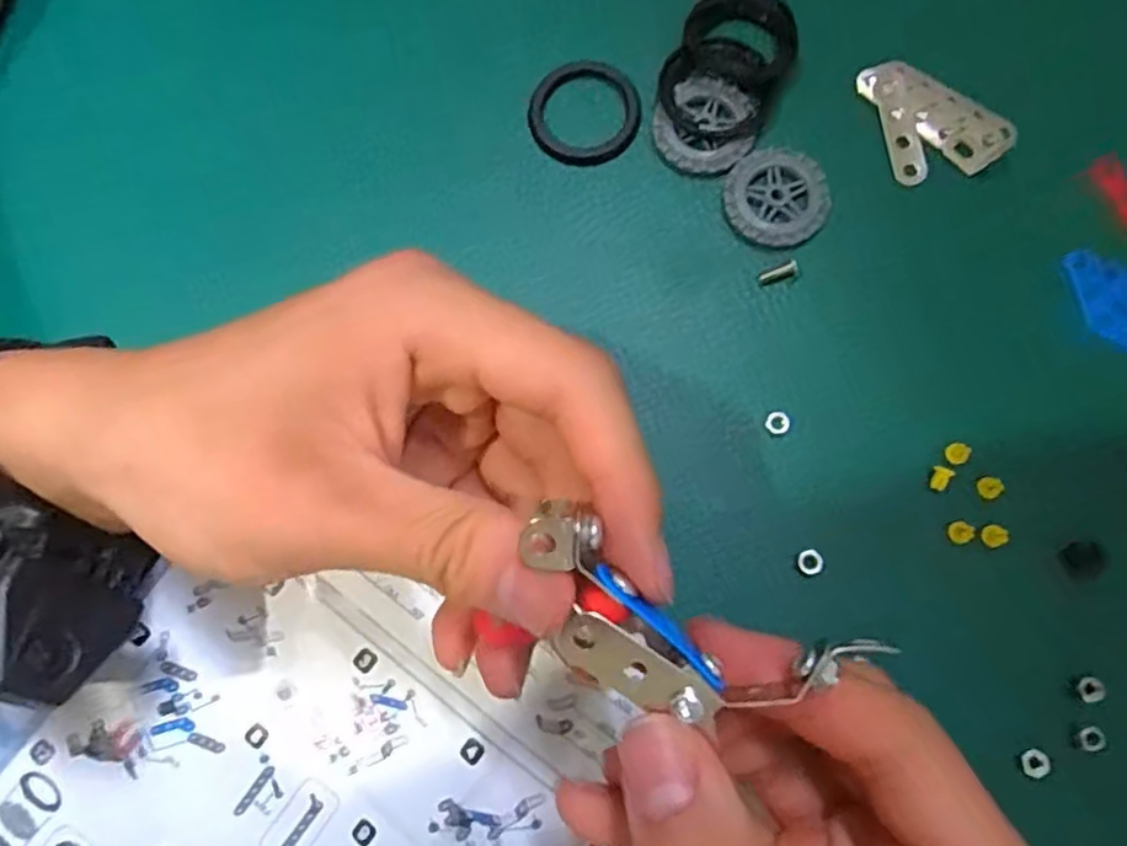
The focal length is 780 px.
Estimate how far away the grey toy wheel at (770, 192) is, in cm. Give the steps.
Edge pixels: (721, 200), (831, 200)
Physical size: about 3.6 cm
Size in the image = 831 - 721 = 110 px
Distance = focal length * physical size / size in the image = 780 * 3.6 / 110 = 25.5 cm
